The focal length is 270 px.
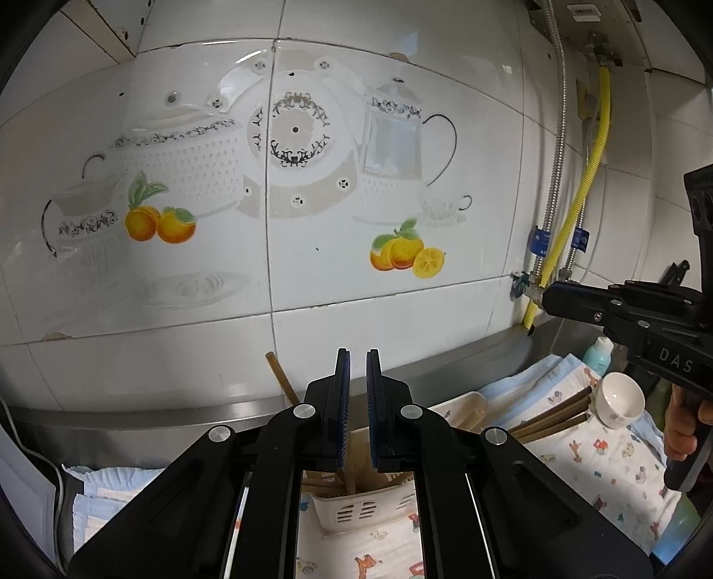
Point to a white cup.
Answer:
(621, 398)

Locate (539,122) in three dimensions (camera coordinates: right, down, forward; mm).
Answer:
(278, -255, 298)

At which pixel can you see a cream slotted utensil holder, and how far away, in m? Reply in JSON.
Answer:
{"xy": [357, 507], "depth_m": 0.183}

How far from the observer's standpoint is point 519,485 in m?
0.046

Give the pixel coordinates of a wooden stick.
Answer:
(280, 377)

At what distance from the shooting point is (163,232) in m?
0.178

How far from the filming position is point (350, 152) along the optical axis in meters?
0.220

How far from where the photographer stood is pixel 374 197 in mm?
247

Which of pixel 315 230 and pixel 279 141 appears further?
pixel 315 230

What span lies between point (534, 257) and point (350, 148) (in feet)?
1.205

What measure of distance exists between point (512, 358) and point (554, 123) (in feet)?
1.457

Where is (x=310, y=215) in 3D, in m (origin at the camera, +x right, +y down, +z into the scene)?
(-0.042, -0.062, 0.229)

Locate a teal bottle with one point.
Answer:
(597, 352)

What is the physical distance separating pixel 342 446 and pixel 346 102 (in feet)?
0.794

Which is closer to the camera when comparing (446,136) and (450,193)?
(446,136)

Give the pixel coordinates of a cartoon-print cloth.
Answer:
(601, 463)

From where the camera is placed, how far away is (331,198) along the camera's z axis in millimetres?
231

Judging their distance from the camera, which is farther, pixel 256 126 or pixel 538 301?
pixel 538 301

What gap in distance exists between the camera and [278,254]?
0.758 feet

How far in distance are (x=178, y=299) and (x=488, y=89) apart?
1.337 feet

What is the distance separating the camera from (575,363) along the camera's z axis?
419 millimetres

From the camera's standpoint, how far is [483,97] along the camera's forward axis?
246mm
